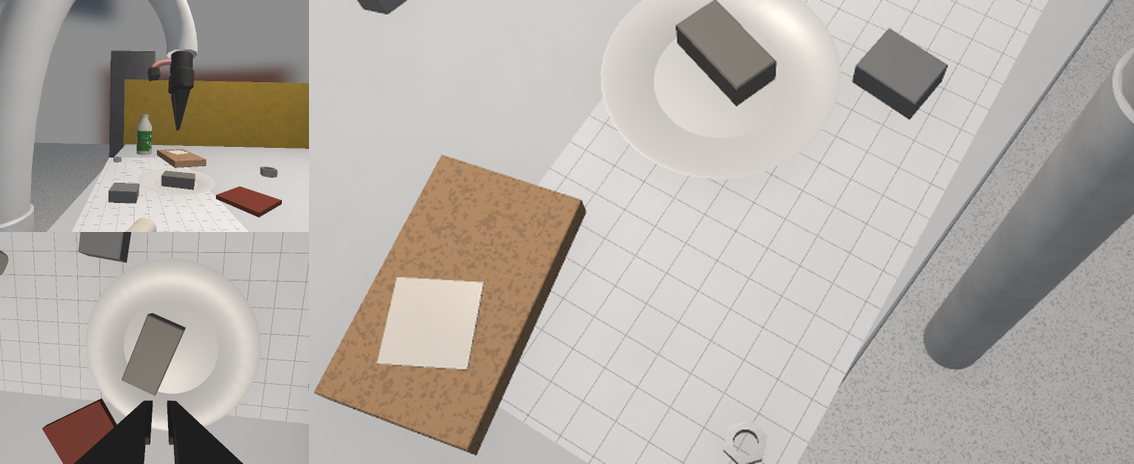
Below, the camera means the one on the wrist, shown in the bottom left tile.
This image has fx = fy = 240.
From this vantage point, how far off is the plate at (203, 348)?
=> 254 mm
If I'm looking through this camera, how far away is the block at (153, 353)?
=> 237 mm
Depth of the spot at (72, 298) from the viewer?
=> 276 mm
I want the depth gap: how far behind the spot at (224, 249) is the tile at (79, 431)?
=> 64 mm
